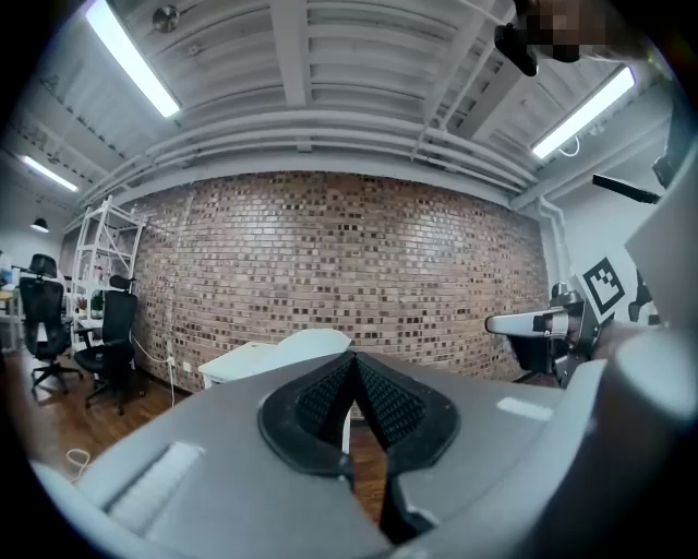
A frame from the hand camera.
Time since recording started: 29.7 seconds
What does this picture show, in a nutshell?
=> It shows a gripper's view of an indoor workspace with a brick wall, office chairs and a white ceiling with exposed pipes.
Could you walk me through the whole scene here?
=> A wide, fisheye view looks past a gripper with black, textured fingers toward a long brick wall. Black office chairs and a white shelving unit stand on a wooden floor to the left, while other equipment and a black-and-white square marker are on the right. Above, a white ceiling has exposed beams, pipes and bright strip lights.
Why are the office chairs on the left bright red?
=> They aren't red; they're black.
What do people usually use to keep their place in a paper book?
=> A bookmark.
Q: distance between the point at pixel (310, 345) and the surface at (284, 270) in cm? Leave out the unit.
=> 73
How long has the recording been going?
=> The recording has been going for 29.7 seconds.
